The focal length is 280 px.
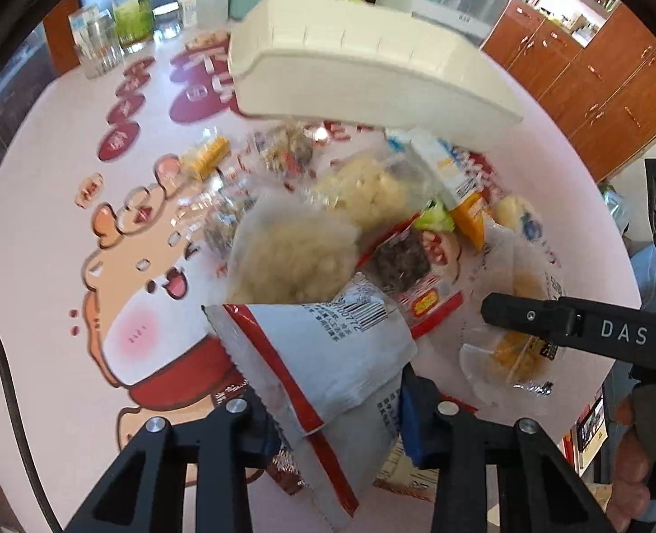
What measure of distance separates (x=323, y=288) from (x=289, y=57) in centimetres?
19.4

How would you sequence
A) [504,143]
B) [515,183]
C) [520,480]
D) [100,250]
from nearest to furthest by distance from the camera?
[520,480] → [100,250] → [515,183] → [504,143]

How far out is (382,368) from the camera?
0.298 feet

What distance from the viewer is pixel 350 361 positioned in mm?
85

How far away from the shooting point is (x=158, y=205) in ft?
0.651

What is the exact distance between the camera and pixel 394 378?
92 millimetres

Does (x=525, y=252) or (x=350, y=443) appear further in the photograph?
(x=525, y=252)

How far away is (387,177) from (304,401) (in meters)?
0.170

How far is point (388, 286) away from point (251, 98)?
0.212 metres

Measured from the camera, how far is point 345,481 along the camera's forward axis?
0.218ft

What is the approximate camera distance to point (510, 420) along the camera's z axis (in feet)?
0.587

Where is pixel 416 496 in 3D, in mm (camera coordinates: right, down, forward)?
(61, 161, 138)

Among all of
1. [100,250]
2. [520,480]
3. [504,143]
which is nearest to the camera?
[520,480]

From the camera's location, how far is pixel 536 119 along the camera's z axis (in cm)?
42.3

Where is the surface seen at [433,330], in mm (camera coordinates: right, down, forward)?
(81, 49, 200)

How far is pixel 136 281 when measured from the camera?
173mm

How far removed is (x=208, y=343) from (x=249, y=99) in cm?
21.8

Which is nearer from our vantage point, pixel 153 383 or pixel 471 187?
pixel 153 383

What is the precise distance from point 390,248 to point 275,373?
0.449ft

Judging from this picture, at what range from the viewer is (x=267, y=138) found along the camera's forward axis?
20.6 centimetres

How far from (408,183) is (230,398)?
0.649 feet

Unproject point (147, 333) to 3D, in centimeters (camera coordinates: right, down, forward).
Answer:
(-12.8, 4.5, 16.2)

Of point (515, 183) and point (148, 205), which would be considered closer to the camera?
point (148, 205)
